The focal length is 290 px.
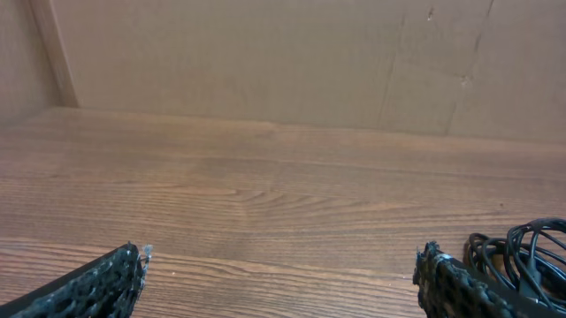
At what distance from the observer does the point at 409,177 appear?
455 millimetres

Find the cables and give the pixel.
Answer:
(523,250)

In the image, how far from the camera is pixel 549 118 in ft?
1.914

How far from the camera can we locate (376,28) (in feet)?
1.726

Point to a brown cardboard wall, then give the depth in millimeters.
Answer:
(292,61), 566 millimeters

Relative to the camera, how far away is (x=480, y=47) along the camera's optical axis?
1.735 feet

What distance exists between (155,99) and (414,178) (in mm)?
545

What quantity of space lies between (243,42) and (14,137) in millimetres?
454

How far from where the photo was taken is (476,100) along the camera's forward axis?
57.6 cm

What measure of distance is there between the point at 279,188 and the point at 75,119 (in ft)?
1.599

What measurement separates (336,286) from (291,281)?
44 millimetres

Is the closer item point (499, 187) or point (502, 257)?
point (502, 257)

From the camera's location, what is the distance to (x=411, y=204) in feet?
1.302

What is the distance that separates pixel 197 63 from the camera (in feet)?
1.911

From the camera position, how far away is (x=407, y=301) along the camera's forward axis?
10.63 inches

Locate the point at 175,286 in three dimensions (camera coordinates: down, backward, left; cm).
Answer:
(12.1, -27.2, 10.4)

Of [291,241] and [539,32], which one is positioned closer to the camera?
[291,241]

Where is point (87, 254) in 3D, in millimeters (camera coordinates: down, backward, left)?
(100, -298, 207)

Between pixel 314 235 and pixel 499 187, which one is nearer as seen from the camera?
pixel 314 235
